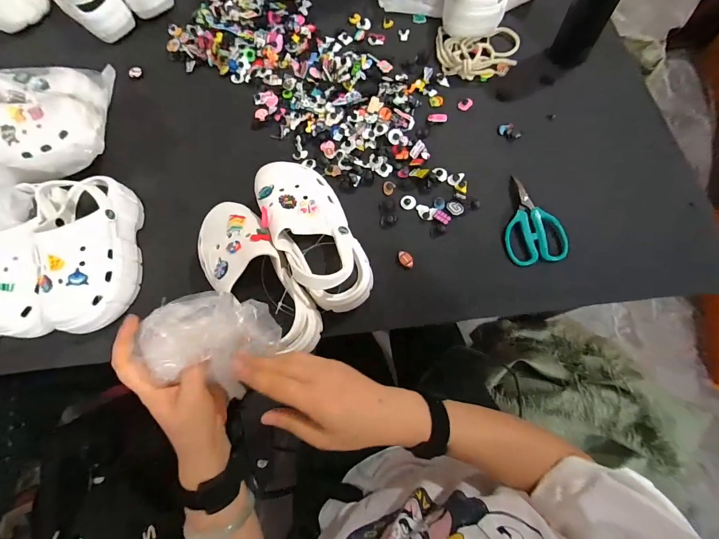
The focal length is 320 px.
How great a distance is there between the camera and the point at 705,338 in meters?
1.230

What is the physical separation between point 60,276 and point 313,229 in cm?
36.9

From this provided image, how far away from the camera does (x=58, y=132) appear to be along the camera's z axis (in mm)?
563

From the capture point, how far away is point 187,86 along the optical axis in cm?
66.7

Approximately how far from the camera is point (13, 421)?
0.741 meters

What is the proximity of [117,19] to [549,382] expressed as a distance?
4.310 ft

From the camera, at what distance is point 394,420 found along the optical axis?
1.001 feet

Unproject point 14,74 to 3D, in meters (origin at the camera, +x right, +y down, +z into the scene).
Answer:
(-0.630, -0.356, 0.591)

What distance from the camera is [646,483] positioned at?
12.63 inches

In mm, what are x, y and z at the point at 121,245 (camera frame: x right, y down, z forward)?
(-379, -38, 515)

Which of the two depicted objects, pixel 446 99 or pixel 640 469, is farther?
pixel 640 469

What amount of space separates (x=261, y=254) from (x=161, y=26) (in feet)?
2.359

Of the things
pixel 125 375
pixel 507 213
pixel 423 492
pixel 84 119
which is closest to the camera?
pixel 125 375

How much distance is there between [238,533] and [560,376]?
791mm

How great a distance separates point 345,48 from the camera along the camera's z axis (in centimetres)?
65.4

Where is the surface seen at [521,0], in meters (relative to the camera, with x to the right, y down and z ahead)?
(0.320, -0.530, 0.638)

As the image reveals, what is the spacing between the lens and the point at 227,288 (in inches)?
16.63

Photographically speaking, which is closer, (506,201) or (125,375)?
(125,375)

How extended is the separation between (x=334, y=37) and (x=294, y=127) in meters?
0.233

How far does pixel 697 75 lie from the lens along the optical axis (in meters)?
1.414

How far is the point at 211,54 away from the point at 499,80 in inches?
22.95

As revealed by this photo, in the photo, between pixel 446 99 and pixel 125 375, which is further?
pixel 446 99

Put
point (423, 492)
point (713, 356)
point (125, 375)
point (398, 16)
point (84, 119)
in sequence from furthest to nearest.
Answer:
point (713, 356) > point (398, 16) > point (84, 119) > point (423, 492) > point (125, 375)
